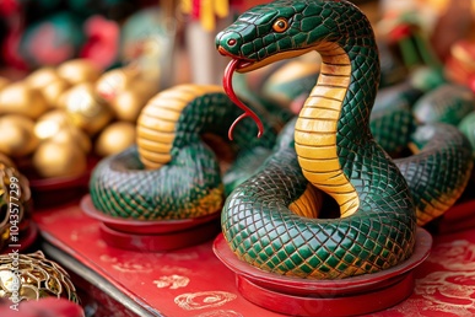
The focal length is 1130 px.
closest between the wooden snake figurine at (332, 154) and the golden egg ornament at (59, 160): wooden snake figurine
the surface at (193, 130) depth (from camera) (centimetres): 92.0
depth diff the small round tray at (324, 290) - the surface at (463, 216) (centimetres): -19.1
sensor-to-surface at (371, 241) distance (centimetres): 77.3
